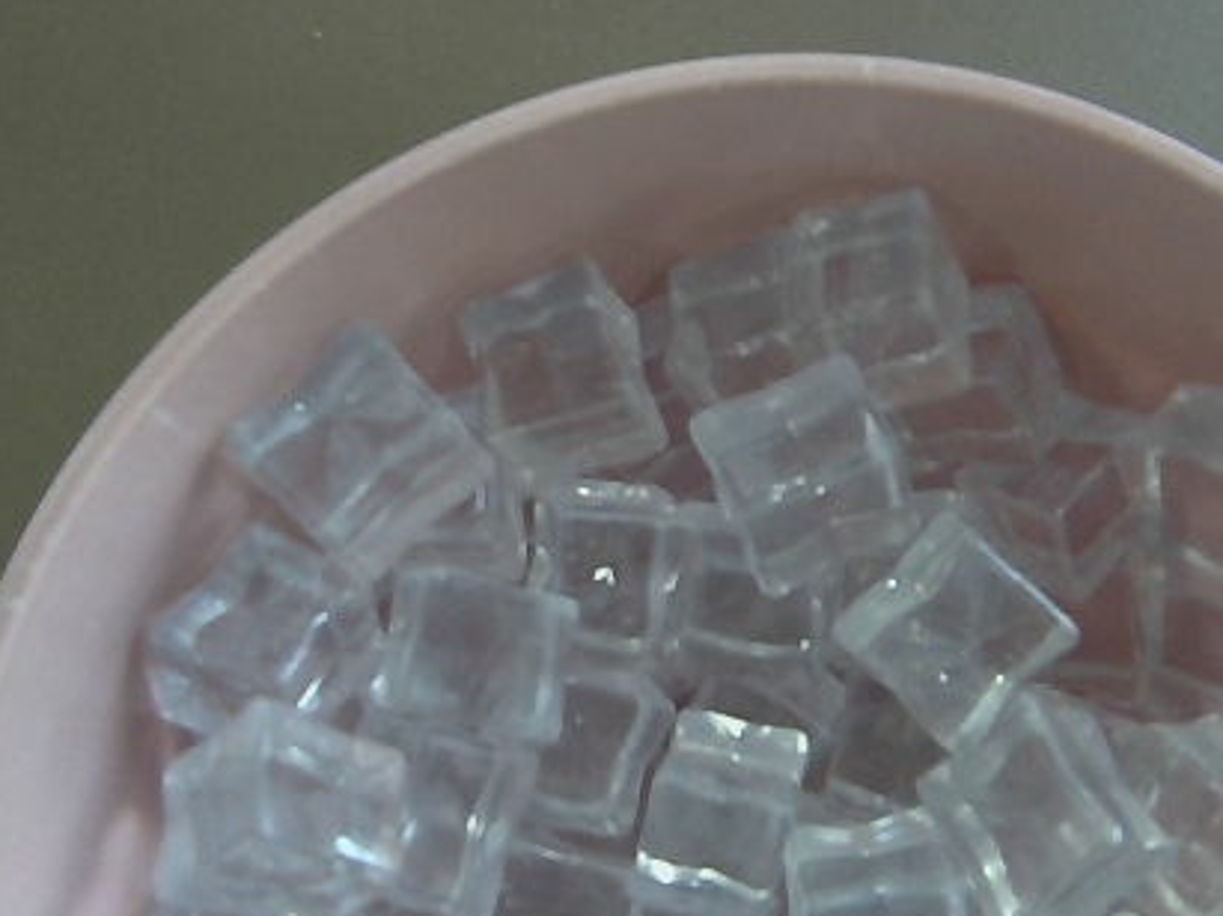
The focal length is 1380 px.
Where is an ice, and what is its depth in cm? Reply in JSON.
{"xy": [361, 450], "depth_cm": 18.0}
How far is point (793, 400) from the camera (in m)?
0.189
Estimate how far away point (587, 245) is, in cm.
19.1
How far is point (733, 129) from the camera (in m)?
0.172
